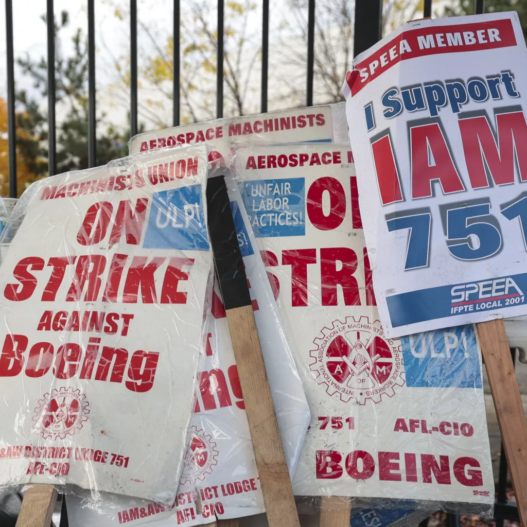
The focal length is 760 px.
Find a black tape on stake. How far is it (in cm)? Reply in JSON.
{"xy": [225, 246], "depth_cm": 117.3}
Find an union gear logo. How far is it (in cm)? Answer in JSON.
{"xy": [357, 360], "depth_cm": 113.7}
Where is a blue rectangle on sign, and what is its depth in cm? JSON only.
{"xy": [442, 358], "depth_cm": 112.1}
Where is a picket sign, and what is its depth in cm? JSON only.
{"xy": [251, 131], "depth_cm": 131.1}
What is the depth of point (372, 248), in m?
1.139
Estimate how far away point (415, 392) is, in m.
1.116
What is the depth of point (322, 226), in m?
1.197
